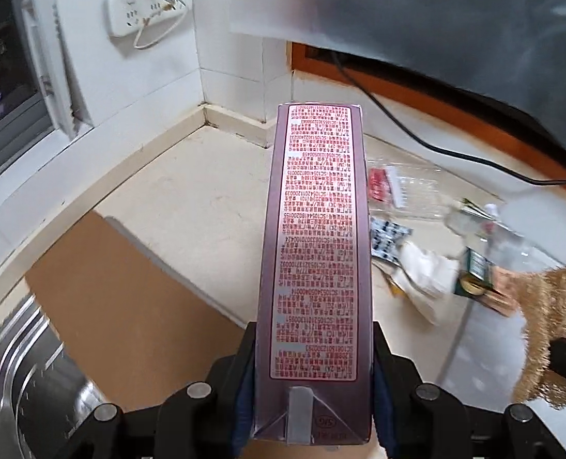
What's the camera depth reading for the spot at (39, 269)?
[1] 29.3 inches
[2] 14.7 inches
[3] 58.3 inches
2
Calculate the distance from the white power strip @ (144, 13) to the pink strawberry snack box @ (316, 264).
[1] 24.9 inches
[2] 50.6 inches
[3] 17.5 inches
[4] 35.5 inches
3
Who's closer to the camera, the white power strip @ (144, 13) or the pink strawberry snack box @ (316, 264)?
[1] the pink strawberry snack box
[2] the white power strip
1
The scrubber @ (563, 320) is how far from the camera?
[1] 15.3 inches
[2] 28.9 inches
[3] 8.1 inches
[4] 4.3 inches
4
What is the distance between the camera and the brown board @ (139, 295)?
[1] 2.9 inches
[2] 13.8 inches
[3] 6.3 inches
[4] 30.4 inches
2
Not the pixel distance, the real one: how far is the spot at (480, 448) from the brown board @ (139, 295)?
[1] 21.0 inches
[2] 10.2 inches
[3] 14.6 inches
3
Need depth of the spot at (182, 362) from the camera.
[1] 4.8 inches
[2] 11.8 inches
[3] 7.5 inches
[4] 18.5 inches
2
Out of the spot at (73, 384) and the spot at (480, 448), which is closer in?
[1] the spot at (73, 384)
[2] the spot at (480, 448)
2
